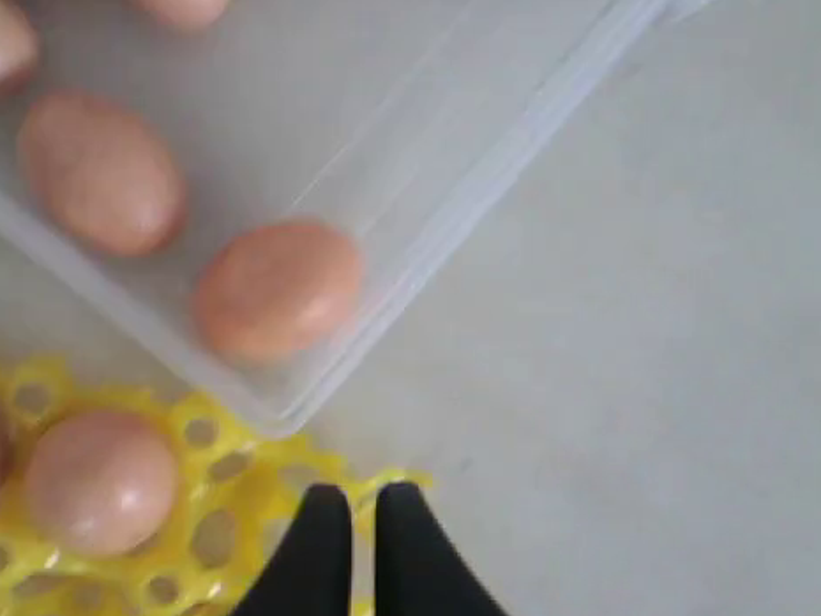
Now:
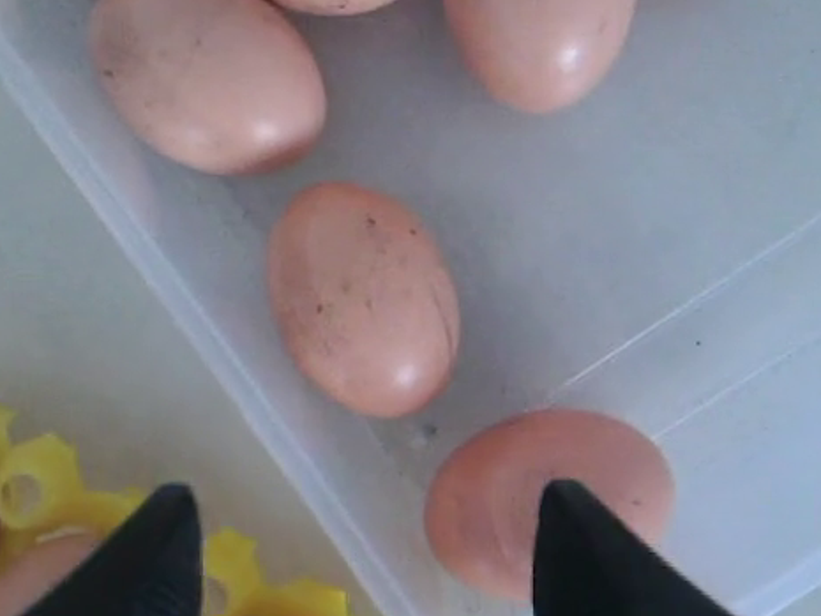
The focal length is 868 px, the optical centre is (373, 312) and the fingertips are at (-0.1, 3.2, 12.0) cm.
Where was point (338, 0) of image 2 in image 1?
out of view
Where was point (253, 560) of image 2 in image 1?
[64, 372]
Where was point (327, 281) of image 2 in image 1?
[66, 154]
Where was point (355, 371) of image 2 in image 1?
[105, 215]
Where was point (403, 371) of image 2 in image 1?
[143, 210]
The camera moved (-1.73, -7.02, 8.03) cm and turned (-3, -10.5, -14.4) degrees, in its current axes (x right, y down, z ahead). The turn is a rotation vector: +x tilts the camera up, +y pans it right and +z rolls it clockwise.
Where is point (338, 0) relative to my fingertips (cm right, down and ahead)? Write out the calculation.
Match in image 1: out of view, so can't triangulate
Depth ~ 19.3 cm
Right of the camera = (x - centre x) * depth / focal length = (338 - 373) * 19.3 / 868 = -0.8 cm
Down from the camera = (y - centre y) * depth / focal length = (0 - 312) * 19.3 / 868 = -6.9 cm
Offset = (right, down, depth) - fingertips = (-0.8, -6.9, 19.3) - (-0.1, 3.2, 12.0) = (-0.7, -10.1, 7.3) cm
Would closing now pinch that exact spot? no
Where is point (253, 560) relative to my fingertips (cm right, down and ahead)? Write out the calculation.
Match in image 1: (64, 372)
Lens distortion: small
Without the rotation = (64, 372) rotated by (3, 10.5, 14.4) degrees = (233, 269)
Shift in y = 269 - 560 = -291 px
Pixels from centre = 269 - 312 = -43 px
Depth = (focal length * move down - pixels from centre * move ahead) / shift = (868 * (-7.02) - (-43) * 8.03) / (-291) = (-6093.36 - (-345.29)) / (-291) = -5748.07 / (-291) = 19.8 cm
Right of the camera = (x - centre x) * depth / focal length = (253 - 373) * 19.8 / 868 = -2.7 cm
Down from the camera = (y - centre y) * depth / focal length = (560 - 312) * 19.8 / 868 = 5.7 cm
Offset = (right, down, depth) - fingertips = (-2.7, 5.7, 19.8) - (-0.1, 3.2, 12.0) = (-2.6, 2.5, 7.8) cm
Would closing now pinch that exact spot? no
